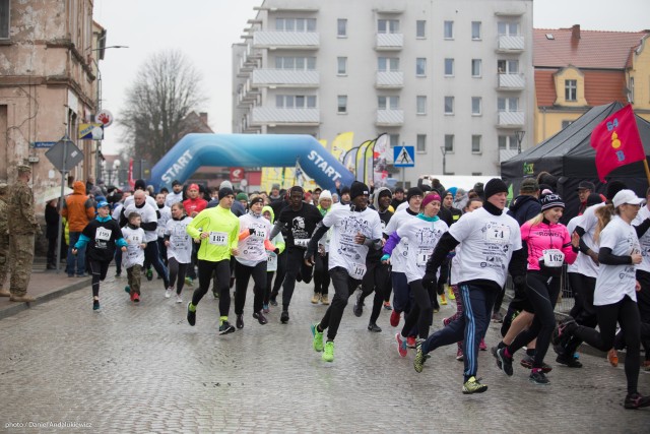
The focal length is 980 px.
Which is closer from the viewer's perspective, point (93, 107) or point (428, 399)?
point (428, 399)

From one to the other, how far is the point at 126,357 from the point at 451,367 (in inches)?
139

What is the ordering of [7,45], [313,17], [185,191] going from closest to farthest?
[185,191]
[7,45]
[313,17]

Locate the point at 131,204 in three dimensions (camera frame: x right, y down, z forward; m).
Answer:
(-3.96, -0.25, 20.12)

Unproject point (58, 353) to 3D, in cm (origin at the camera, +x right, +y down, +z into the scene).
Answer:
(-299, 153, 1102)

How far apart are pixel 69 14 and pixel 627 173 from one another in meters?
18.1

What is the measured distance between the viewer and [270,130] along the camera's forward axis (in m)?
76.3

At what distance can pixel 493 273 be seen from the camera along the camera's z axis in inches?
345

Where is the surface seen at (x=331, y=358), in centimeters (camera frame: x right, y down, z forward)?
(7, 150, 1041)

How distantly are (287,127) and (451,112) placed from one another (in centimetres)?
1285

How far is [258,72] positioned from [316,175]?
4194 centimetres

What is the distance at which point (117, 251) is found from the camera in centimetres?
2372

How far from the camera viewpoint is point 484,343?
12258 mm

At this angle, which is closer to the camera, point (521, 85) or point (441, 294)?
point (441, 294)

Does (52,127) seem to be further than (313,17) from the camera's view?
No

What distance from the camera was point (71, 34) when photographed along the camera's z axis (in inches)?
1174

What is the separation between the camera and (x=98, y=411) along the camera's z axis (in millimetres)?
7770

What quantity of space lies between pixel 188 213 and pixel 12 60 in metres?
12.7

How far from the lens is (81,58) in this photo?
32.6 metres

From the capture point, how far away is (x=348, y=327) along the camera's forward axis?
13.7m

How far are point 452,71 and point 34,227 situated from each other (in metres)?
63.3

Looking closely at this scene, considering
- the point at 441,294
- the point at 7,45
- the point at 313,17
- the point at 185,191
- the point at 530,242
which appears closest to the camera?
the point at 530,242

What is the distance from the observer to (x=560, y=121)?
7462 cm
